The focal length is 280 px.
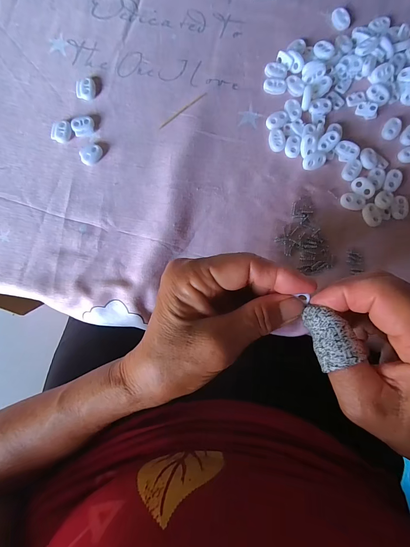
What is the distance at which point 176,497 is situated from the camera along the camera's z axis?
14.7 cm

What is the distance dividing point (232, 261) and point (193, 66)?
0.784ft

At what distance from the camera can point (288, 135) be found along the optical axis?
0.27 m

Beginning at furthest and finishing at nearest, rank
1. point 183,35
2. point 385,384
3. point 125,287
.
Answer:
point 183,35
point 125,287
point 385,384

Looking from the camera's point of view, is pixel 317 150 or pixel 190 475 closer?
pixel 190 475

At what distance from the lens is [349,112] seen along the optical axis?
0.904 feet

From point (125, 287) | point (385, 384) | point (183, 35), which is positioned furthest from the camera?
point (183, 35)

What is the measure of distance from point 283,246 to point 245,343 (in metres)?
0.13

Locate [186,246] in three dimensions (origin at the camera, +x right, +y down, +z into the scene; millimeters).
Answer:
(-18, -26, 264)

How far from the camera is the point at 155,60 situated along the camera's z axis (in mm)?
285

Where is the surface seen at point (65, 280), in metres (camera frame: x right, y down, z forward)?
(-0.133, 0.006, 0.263)

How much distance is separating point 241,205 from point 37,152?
21.2 centimetres

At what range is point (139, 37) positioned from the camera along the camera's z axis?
0.944 ft

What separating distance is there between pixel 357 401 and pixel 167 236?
19.2 cm

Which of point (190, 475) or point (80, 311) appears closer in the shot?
point (190, 475)

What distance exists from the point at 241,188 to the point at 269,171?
0.03 meters

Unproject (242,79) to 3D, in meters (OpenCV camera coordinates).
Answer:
(0.038, -0.198, 0.281)

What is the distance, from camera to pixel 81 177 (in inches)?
10.80

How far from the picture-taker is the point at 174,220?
26.2 centimetres

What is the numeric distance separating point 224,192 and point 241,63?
0.14 metres

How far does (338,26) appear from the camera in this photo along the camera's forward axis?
281mm

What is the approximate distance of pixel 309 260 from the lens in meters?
0.26

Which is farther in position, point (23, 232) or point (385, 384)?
point (23, 232)
